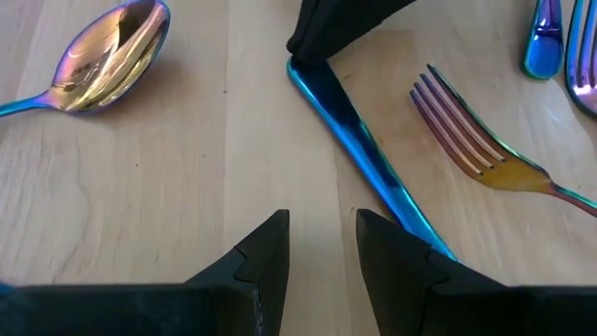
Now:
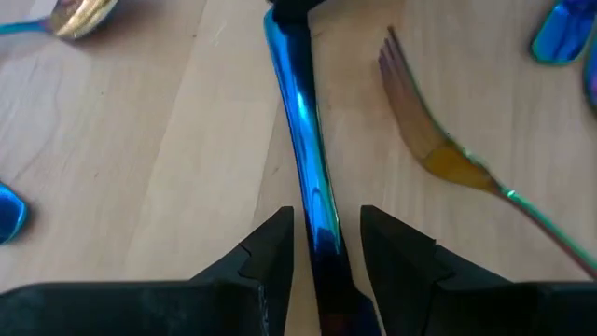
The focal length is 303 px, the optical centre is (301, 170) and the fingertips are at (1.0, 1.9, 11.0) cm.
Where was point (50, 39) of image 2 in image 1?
[57, 117]
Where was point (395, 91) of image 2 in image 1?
[439, 117]
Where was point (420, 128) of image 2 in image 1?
[476, 147]
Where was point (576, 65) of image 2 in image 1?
[557, 77]
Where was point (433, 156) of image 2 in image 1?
[493, 170]
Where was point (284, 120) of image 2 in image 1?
[344, 159]
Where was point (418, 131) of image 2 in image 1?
[473, 149]
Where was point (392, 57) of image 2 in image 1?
[430, 88]
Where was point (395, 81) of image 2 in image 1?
[437, 109]
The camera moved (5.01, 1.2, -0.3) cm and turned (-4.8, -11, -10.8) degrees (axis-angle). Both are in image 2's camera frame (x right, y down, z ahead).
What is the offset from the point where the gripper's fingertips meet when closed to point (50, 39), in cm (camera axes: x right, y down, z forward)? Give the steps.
In image 1: (57, 117)
Lens distortion: small
Without the rotation = (57, 117) rotated by (4.8, 11, 10.8) degrees = (151, 63)
Parallax in x = 151 - 50 = 101 px
Pixels from centre = 151 - 301 = -150 px
Depth = (focal length * move right - pixels from centre * move ahead) / parallax = (303 * 5.01 - (-150) * (-0.3)) / 101 = (1518.03 - 45) / 101 = 1473.03 / 101 = 14.6 cm
Right of the camera = (x - centre x) * depth / focal length = (50 - 301) * 14.6 / 303 = -12.1 cm
Down from the camera = (y - centre y) * depth / focal length = (39 - 170) * 14.6 / 303 = -6.3 cm
Offset = (right, down, depth) - fingertips = (-12.1, -6.3, 14.6) - (1.0, 1.9, 11.0) = (-13.1, -8.2, 3.6) cm
Between the fingers? no
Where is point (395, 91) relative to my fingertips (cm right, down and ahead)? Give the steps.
In image 1: (439, 117)
Lens distortion: small
Without the rotation = (439, 117) rotated by (4.8, 11, 10.8) degrees = (531, 119)
Parallax in x = 531 - 395 = 136 px
Pixels from centre = 531 - 301 = 230 px
Depth = (focal length * move right - pixels from centre * move ahead) / parallax = (303 * 5.01 - 230 * (-0.3)) / 136 = (1518.03 - (-69)) / 136 = 1587.03 / 136 = 11.7 cm
Right of the camera = (x - centre x) * depth / focal length = (395 - 301) * 11.7 / 303 = 3.6 cm
Down from the camera = (y - centre y) * depth / focal length = (91 - 170) * 11.7 / 303 = -3.1 cm
Offset = (right, down, depth) - fingertips = (3.6, -3.1, 11.7) - (1.0, 1.9, 11.0) = (2.6, -5.0, 0.7) cm
Between the fingers? no
